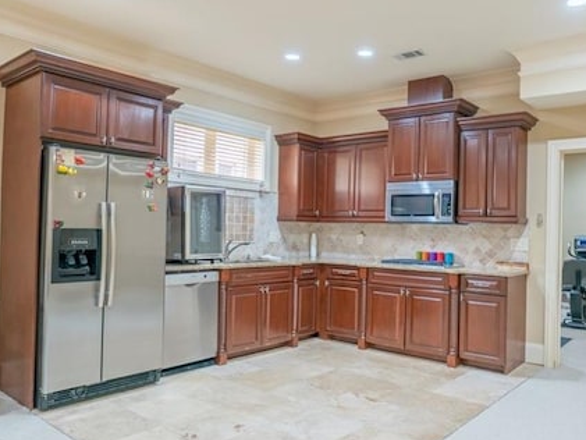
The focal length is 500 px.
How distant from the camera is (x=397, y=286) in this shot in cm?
516

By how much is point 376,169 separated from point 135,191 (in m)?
2.97

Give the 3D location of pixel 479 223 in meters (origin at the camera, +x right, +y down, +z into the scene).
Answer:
(1.98, 0.04, 5.28)

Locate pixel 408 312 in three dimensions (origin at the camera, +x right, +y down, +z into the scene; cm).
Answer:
(117, 93, 506)

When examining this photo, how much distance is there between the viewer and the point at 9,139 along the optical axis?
3.85 meters

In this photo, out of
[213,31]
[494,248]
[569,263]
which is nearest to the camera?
[213,31]

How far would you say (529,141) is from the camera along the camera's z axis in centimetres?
499

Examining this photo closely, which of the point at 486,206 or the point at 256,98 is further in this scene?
the point at 256,98

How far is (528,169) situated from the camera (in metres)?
5.00

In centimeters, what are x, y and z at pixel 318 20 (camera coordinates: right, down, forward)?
(21, -163, 408)

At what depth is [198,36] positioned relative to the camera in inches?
178

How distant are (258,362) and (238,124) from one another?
2659mm

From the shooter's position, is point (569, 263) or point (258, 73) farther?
point (569, 263)

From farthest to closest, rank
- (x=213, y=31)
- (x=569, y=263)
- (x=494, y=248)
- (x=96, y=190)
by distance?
(x=569, y=263) → (x=494, y=248) → (x=213, y=31) → (x=96, y=190)

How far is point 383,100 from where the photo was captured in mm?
6134

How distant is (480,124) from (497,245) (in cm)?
128

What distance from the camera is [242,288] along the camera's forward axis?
16.1 ft

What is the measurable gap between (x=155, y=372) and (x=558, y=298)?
3.81 m

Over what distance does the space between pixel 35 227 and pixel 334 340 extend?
3.43 metres

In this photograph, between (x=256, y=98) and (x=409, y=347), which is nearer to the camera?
(x=409, y=347)

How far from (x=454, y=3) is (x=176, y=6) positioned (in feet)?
6.93

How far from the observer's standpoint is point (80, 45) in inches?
172

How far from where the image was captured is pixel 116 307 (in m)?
3.84
